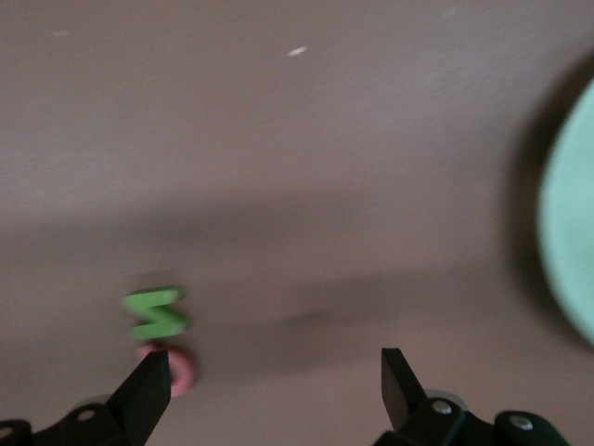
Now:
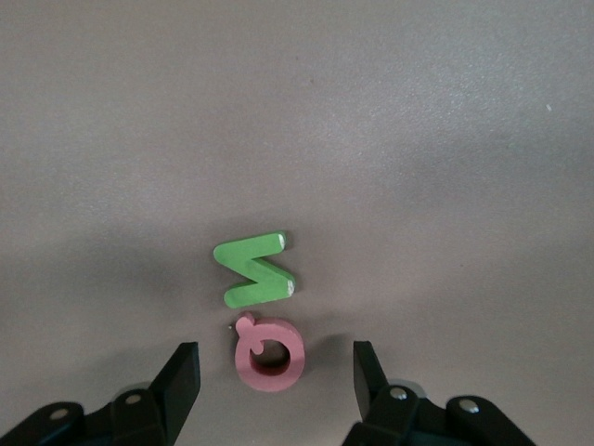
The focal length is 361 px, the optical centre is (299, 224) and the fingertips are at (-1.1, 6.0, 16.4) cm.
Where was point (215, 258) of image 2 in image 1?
[124, 305]
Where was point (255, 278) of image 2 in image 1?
[154, 319]
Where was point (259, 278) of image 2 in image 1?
[157, 319]
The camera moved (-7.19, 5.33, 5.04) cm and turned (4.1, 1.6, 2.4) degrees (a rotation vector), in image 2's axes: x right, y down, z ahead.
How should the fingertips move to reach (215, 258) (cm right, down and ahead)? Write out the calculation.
Match in image 1: (124, 305)
Lens distortion: small
With the camera's turn undone = (124, 305) rotated by (-4.1, -1.6, -2.4) degrees = (112, 342)
Disparity in x = 112 - 215 = -103 px
Pixels from centre = 112 - 299 = -187 px
Depth = (focal length * move right - pixels from centre * move ahead) / disparity = (361 * (-7.19) - (-187) * 5.04) / (-103) = (-2595.59 - (-942.48)) / (-103) = -1653.11 / (-103) = 16.0 cm
Right of the camera = (x - centre x) * depth / focal length = (215 - 299) * 16.0 / 361 = -3.7 cm
Down from the camera = (y - centre y) * depth / focal length = (258 - 224) * 16.0 / 361 = 1.5 cm
From the fingertips = (right, down, depth) - fingertips = (-3.7, 1.5, 16.0) - (-1.1, 6.0, 16.4) = (-2.6, -4.5, -0.4) cm
Is that point where the fingertips would close? no
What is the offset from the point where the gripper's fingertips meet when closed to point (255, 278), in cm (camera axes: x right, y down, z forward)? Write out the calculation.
Match in image 1: (154, 319)
Lens distortion: small
With the camera's turn undone = (154, 319) rotated by (-4.1, -1.6, -2.4) degrees = (144, 355)
Disparity in x = 144 - 255 = -111 px
Pixels from centre = 144 - 299 = -155 px
Depth = (focal length * move right - pixels from centre * move ahead) / disparity = (361 * (-7.19) - (-155) * 5.04) / (-111) = (-2595.59 - (-781.2)) / (-111) = -1814.39 / (-111) = 16.3 cm
Right of the camera = (x - centre x) * depth / focal length = (255 - 299) * 16.3 / 361 = -2.0 cm
Down from the camera = (y - centre y) * depth / focal length = (278 - 224) * 16.3 / 361 = 2.4 cm
From the fingertips = (right, down, depth) - fingertips = (-2.0, 2.4, 16.3) - (-1.1, 6.0, 16.4) = (-0.9, -3.6, -0.1) cm
Is that point where the fingertips would close? no
